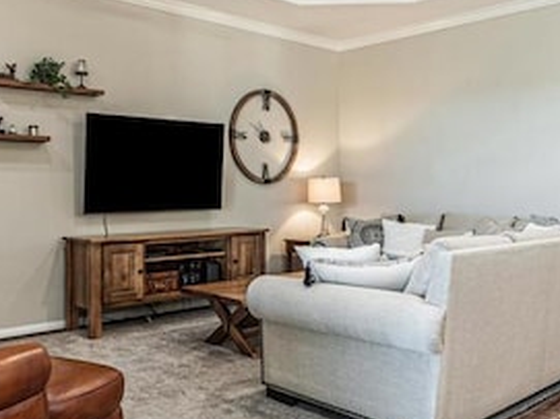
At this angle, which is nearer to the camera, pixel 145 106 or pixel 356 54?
pixel 145 106

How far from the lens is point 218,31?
19.8 ft

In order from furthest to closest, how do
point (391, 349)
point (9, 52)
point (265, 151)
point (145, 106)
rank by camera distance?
point (265, 151), point (145, 106), point (9, 52), point (391, 349)

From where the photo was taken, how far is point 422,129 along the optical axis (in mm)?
6587

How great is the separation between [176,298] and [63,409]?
3.15 meters

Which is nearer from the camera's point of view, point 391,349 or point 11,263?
point 391,349

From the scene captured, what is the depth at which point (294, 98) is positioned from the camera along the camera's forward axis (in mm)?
6853

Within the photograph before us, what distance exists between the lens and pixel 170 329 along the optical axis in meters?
5.05

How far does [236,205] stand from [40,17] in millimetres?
2555

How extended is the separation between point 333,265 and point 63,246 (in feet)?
8.77

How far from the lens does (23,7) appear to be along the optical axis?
4661 mm

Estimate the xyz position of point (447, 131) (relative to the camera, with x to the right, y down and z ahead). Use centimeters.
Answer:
(164, -79, 640)

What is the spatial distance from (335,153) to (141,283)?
3.24m

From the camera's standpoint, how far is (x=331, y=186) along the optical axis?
6780 millimetres

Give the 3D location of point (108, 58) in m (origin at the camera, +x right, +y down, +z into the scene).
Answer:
(-1.46, -1.27, 5.18)

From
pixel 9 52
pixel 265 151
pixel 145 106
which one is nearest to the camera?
pixel 9 52

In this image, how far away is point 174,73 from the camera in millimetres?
5677

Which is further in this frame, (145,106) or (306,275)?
(145,106)

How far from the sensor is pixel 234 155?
246 inches

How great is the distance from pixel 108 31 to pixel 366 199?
3.37 meters

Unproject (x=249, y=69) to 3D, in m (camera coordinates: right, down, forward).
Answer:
(-0.34, -1.43, 6.35)

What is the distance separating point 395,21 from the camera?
647cm

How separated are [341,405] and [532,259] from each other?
3.70 ft
